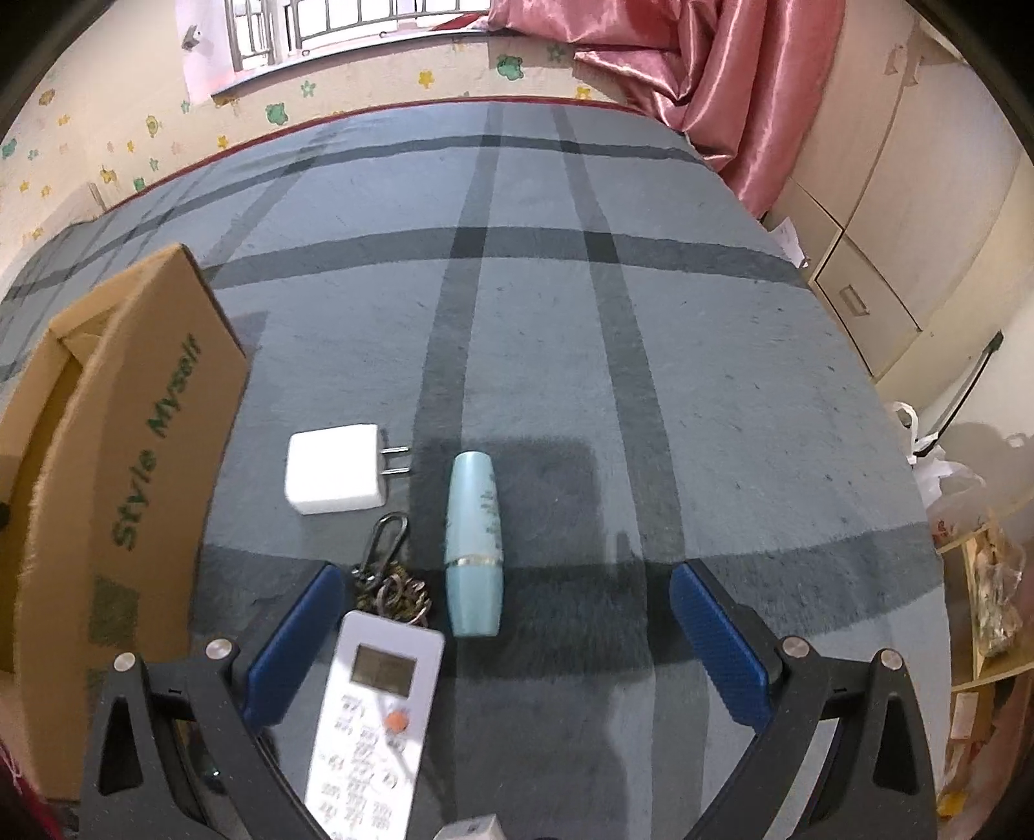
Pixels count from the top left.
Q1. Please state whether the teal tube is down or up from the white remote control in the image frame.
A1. up

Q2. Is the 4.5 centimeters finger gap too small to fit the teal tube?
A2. no

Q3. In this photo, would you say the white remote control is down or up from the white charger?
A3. down

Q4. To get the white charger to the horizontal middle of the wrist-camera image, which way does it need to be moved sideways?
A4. right

